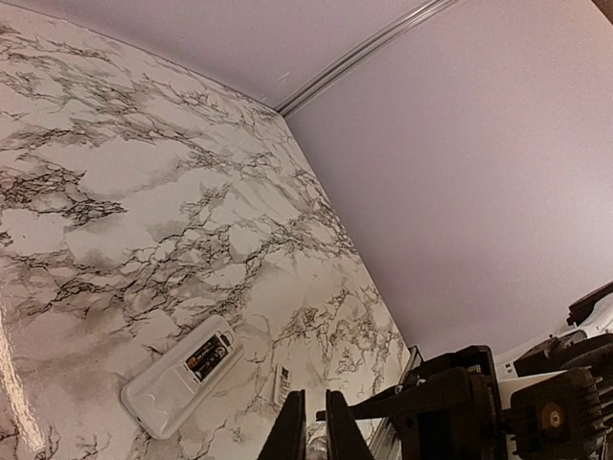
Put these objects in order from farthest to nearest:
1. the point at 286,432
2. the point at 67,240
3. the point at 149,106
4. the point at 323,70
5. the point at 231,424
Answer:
1. the point at 323,70
2. the point at 149,106
3. the point at 231,424
4. the point at 67,240
5. the point at 286,432

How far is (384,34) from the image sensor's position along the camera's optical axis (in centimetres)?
72.7

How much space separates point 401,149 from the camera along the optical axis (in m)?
0.75

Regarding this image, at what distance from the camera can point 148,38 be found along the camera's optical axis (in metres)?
0.45

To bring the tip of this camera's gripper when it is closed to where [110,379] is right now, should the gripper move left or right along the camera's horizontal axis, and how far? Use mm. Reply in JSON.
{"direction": "left", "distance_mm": 148}

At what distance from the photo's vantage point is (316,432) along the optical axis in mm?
328

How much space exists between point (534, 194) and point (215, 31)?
761 millimetres

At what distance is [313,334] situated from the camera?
1.423ft

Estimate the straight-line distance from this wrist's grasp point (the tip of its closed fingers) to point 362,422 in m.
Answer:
0.39

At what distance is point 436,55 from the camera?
27.34 inches

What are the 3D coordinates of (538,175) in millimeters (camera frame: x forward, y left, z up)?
(611, -521, 140)

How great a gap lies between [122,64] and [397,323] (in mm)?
784

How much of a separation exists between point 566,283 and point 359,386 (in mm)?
549

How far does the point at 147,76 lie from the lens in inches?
16.10

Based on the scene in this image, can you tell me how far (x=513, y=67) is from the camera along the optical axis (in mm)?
612

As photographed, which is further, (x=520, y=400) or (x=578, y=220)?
(x=578, y=220)

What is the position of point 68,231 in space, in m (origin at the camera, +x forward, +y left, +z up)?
(0.215, 0.201, 0.004)

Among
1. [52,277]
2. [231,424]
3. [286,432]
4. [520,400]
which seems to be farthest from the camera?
[231,424]

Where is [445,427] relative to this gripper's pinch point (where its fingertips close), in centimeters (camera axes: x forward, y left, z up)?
(6.5, -7.8, -6.1)

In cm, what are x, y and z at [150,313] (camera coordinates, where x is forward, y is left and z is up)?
(24.9, 13.9, -6.6)

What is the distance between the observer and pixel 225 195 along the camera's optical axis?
1.428ft

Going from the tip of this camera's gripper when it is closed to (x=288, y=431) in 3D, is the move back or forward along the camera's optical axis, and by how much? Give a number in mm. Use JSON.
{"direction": "back", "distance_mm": 25}

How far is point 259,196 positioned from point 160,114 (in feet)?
0.66

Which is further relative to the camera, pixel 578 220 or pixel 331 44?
pixel 331 44

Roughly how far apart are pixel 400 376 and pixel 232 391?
0.44 metres

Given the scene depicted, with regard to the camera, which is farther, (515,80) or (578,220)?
(515,80)

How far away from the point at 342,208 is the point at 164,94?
51.9cm
